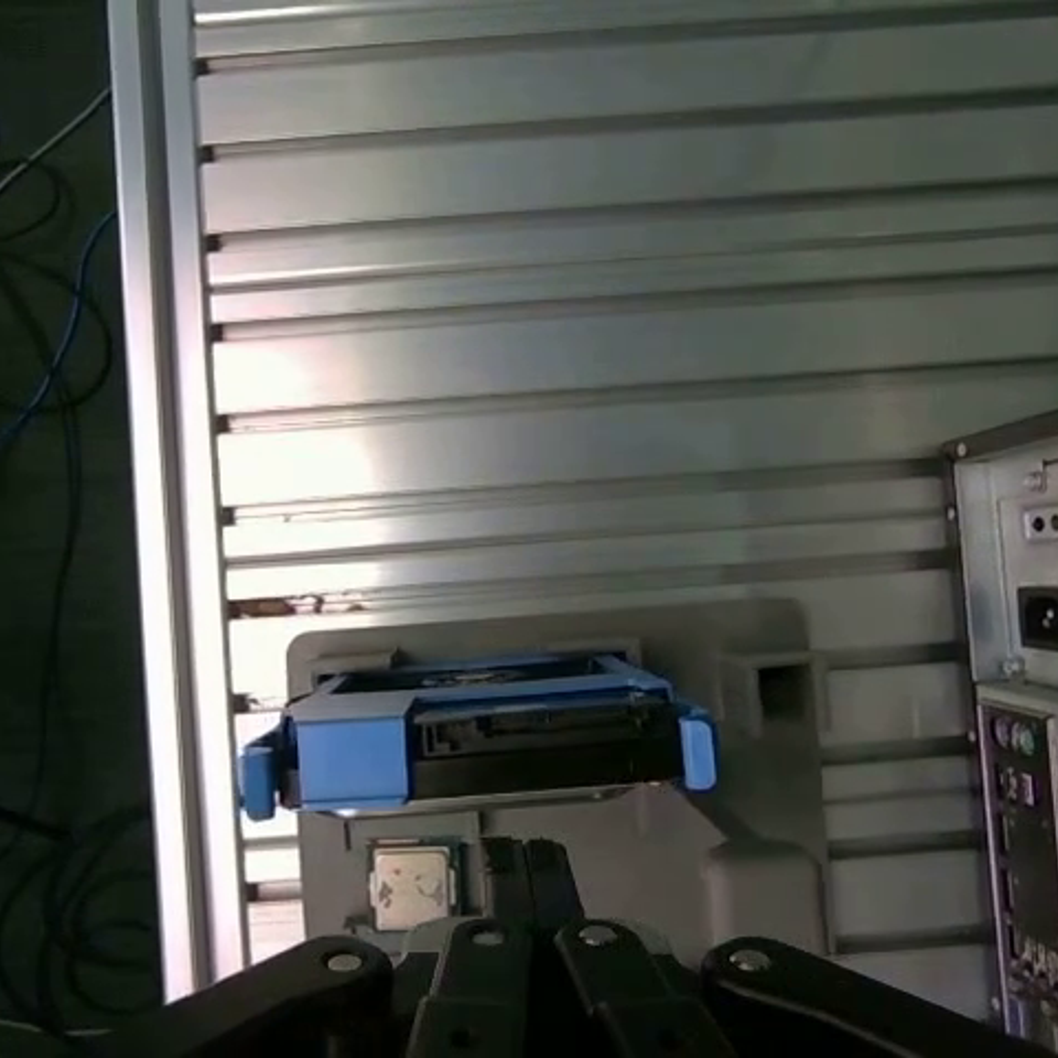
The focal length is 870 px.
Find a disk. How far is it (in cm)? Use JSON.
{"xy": [536, 743], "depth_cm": 21.5}
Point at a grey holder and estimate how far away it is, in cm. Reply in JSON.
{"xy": [768, 664], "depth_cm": 32.5}
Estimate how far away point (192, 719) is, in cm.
37.5
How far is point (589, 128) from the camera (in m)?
0.379
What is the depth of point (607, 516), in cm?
37.2
